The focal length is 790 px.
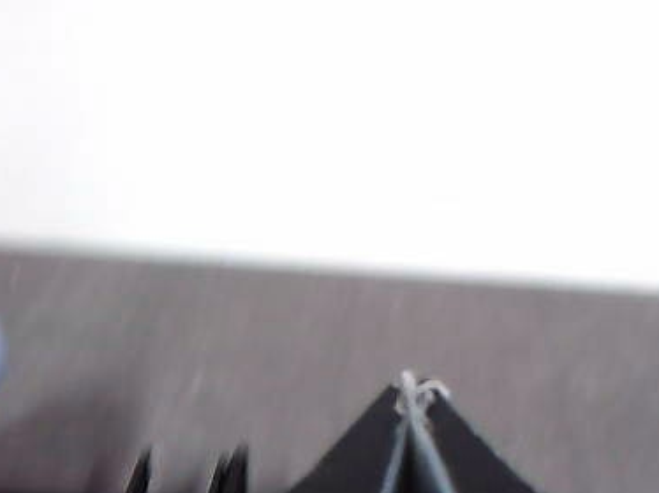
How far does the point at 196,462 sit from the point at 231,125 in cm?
31.6

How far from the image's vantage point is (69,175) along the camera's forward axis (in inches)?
32.18

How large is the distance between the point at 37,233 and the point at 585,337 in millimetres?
569

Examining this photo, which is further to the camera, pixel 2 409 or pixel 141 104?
pixel 141 104

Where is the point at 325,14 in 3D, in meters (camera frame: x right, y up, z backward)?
(-0.003, 0.203, -0.701)

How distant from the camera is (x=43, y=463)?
0.62 meters

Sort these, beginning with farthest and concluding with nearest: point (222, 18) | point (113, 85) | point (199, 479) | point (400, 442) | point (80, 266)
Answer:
point (80, 266)
point (113, 85)
point (222, 18)
point (199, 479)
point (400, 442)

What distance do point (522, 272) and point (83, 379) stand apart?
44.0 centimetres

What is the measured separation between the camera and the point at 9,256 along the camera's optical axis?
838 mm

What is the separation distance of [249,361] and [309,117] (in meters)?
0.23

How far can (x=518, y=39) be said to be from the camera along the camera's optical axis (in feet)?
2.28

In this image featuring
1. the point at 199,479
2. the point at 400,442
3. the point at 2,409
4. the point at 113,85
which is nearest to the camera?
the point at 400,442

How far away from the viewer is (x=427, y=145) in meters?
0.76

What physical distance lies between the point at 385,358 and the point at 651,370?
0.836ft

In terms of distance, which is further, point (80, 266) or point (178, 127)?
point (80, 266)

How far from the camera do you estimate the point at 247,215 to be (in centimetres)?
82.4

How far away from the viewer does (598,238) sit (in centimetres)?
80.0

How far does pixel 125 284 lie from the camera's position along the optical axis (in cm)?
80.8

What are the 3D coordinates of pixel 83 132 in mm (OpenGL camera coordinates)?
(-232, 108, -789)

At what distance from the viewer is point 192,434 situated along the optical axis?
649mm

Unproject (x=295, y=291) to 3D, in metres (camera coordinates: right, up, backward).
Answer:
(-0.034, -0.046, -0.814)

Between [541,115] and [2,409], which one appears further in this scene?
[541,115]

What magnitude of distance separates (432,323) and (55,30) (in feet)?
1.43
